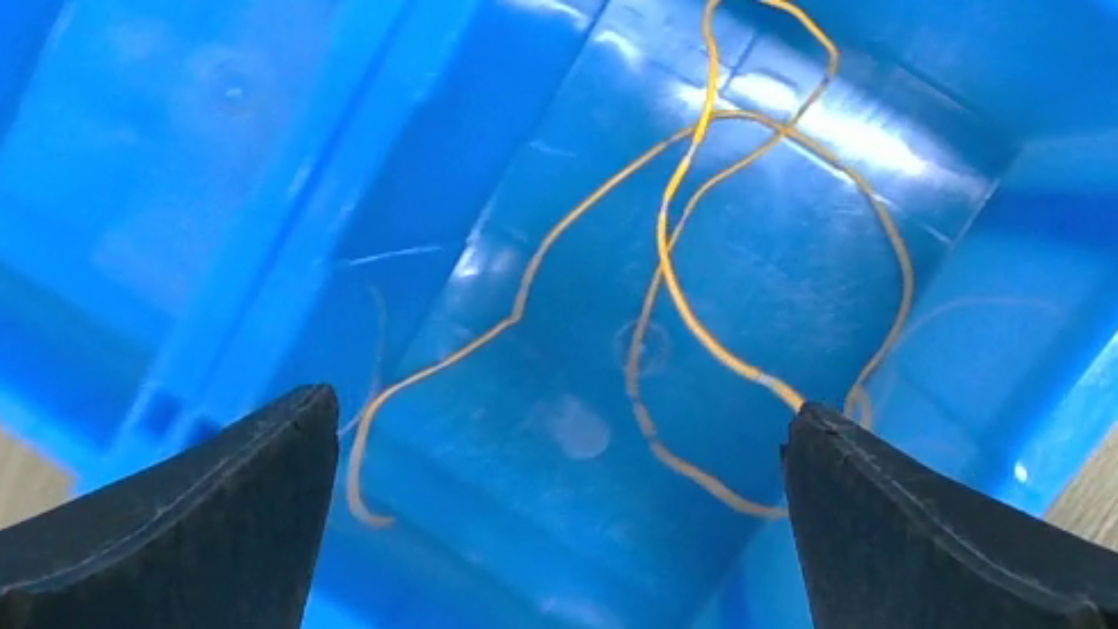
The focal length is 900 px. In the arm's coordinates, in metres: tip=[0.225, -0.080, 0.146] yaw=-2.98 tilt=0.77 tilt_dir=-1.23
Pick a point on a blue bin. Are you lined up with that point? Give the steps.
Blue bin: at (241, 60)
Where the gripper would land if lowered vertically: (634, 319)
Error right in the image ≈ -0.127 m
Error up in the image ≈ 0.080 m
Image right, in the arm's axes = (cos(yaw), sin(yaw)) = (cos(-2.98), sin(-2.98)) = (-0.987, -0.161)
Image up, in the arm's axes = (-sin(yaw), cos(yaw)) = (0.161, -0.987)
Move = error right × image right + error up × image up = -0.127 × (-0.987, -0.161) + 0.080 × (0.161, -0.987) = (0.138, -0.059) m
Target = tip + move = (0.225, -0.080) + (0.138, -0.059) = (0.363, -0.139) m
Distance to move = √(0.138² + (-0.059)²) = 0.150 m
Lined up (within 0.02 m)? 0.150 ≥ 0.02, so no
